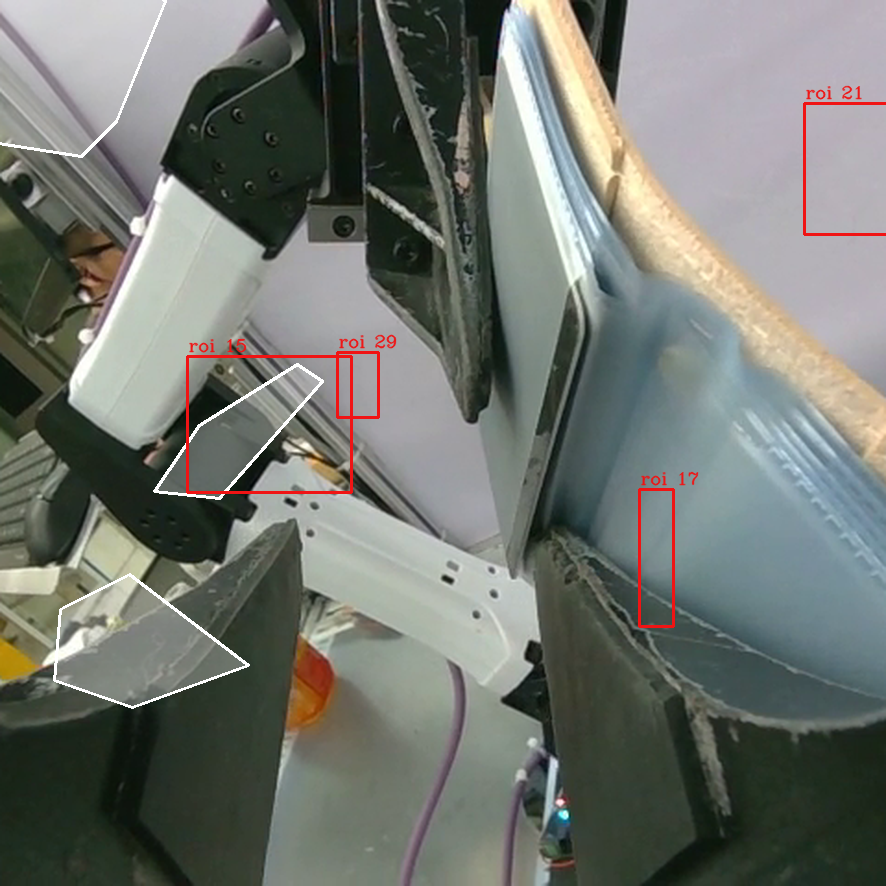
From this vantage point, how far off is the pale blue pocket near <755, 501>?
around 8.6 cm
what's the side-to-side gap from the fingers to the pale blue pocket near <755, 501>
right by 3.7 cm
